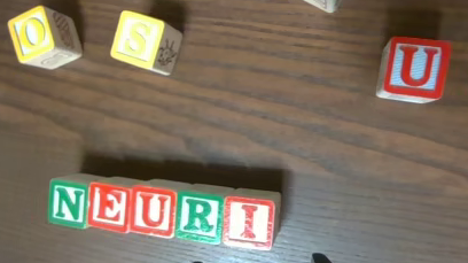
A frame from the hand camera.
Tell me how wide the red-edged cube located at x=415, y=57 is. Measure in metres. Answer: 0.033 metres
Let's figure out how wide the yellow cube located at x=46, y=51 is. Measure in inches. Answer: 1.6 inches
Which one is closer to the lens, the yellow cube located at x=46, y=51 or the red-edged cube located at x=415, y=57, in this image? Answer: the red-edged cube
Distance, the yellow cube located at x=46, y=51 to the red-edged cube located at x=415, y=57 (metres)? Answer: 0.225 metres
